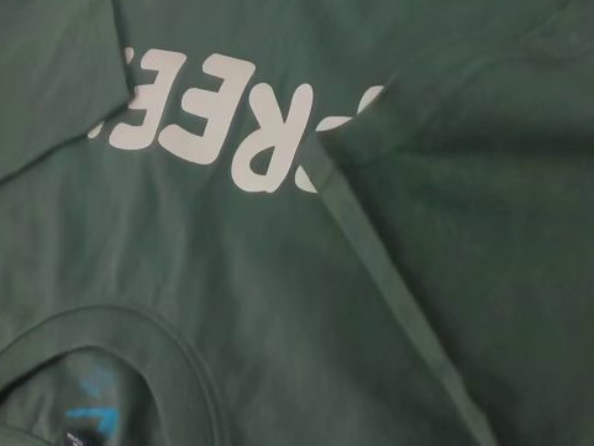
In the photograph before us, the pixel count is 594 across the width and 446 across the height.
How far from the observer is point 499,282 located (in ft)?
0.83

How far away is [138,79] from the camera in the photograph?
15.28 inches

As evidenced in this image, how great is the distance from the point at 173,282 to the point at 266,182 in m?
0.06

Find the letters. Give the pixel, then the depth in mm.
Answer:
[264,168], 323 mm

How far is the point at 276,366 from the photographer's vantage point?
0.935 ft

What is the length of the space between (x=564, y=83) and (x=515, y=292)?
0.08m

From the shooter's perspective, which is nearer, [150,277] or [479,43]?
[479,43]

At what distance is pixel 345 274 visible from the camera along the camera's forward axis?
28.4cm

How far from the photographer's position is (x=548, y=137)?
10.32 inches

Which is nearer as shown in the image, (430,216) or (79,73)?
(430,216)

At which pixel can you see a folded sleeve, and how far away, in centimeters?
[483, 153], 27.3 centimeters

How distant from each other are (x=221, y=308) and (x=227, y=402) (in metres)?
0.04

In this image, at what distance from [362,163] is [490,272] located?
0.07 meters

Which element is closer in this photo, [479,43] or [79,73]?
[479,43]

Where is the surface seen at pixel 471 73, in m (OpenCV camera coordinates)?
(0.066, -0.057, 0.288)

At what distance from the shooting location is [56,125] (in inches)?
16.17

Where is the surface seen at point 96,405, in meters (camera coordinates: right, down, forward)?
(-0.086, 0.079, 0.323)

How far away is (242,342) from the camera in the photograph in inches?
11.65

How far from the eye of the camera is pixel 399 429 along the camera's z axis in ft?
0.83
